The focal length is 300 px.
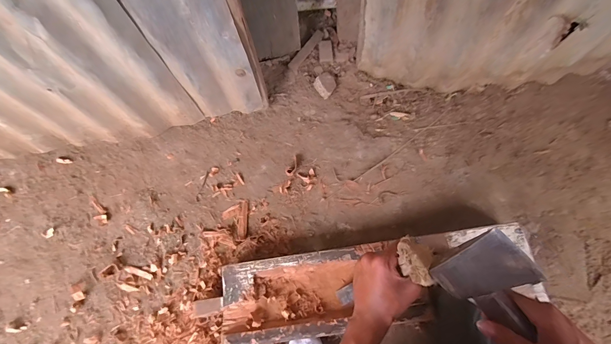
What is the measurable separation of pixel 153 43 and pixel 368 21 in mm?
381

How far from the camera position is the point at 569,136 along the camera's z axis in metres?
0.625

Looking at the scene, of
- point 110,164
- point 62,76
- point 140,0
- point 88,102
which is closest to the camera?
point 140,0

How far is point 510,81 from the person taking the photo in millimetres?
664

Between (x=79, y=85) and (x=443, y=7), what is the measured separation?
0.612m

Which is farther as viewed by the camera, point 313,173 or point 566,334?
point 313,173

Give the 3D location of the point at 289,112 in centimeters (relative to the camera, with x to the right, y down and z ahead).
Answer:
(-3.7, -13.7, 68.9)

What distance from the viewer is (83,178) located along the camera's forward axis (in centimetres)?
65.0

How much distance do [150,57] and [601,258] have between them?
874 millimetres

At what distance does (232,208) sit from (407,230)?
0.364 metres

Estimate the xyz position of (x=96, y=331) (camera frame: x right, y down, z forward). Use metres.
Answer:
(-0.395, 0.303, 0.565)

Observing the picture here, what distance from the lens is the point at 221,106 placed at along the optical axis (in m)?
0.639

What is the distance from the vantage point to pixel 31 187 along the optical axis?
0.652 meters

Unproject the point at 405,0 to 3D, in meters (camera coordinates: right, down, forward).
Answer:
(0.165, -0.284, 0.493)

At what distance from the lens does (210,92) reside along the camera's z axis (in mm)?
581

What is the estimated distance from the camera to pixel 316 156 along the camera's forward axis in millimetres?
651

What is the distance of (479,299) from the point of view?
358mm

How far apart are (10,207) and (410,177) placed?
2.816 ft

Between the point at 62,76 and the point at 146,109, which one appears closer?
the point at 62,76

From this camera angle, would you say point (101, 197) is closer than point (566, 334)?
No

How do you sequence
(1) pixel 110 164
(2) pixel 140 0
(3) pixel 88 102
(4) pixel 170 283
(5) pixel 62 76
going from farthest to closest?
(1) pixel 110 164 → (4) pixel 170 283 → (3) pixel 88 102 → (5) pixel 62 76 → (2) pixel 140 0

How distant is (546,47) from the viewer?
21.76 inches

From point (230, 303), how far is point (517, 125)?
0.693 metres
